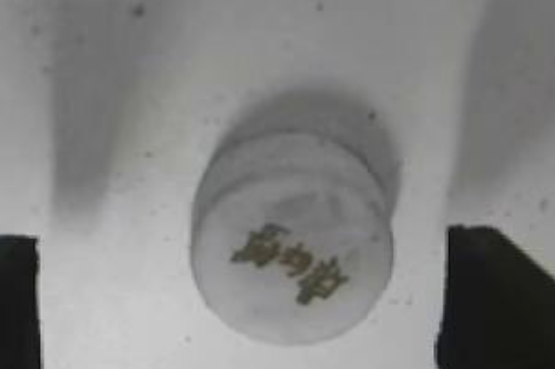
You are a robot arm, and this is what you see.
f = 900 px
<question>Before I do anything, I need to know how wide the white cap is. (Unit: m) A rough figure will do.</question>
<answer>About 0.03 m</answer>
